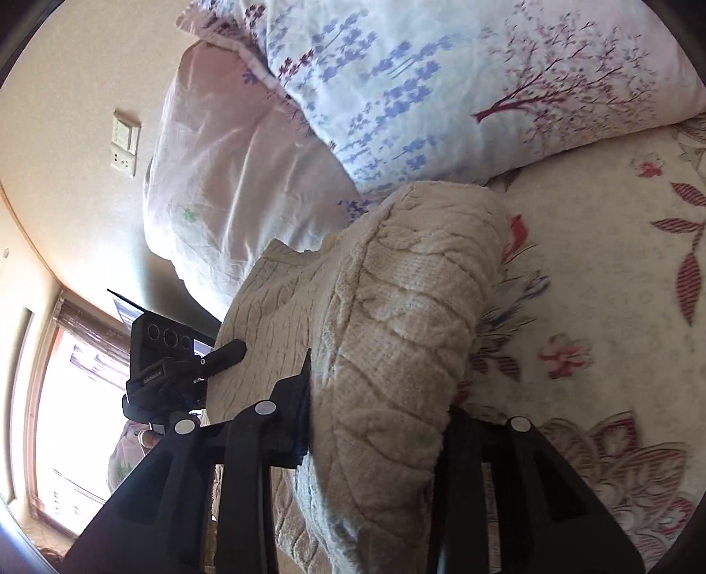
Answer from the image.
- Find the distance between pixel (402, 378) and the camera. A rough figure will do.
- Depth: 0.07 meters.
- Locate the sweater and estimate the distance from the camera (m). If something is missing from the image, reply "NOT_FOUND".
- (397, 318), 0.08 meters
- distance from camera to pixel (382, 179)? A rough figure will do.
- I'd say 0.22 meters.
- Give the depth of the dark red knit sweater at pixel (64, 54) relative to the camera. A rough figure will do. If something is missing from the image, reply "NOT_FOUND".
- NOT_FOUND
